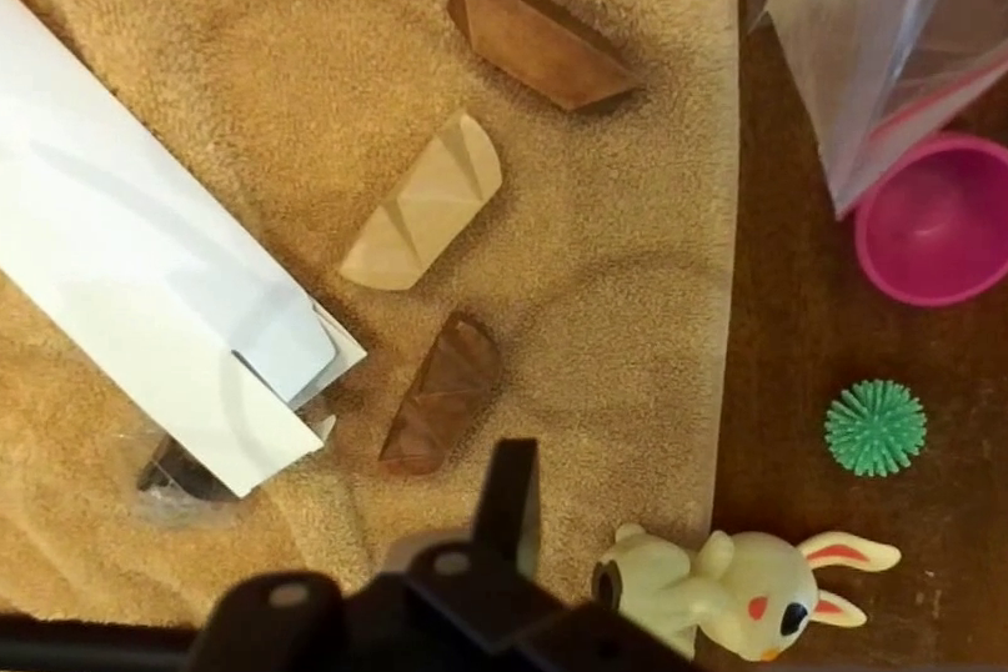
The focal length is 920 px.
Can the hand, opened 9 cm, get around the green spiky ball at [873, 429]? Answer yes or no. yes
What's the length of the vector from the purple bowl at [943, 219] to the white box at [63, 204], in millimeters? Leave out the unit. 287
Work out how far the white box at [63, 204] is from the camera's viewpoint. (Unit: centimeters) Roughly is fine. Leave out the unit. 26
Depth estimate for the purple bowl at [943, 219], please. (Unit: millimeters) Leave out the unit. 335
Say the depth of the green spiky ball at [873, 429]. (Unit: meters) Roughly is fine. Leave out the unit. 0.35
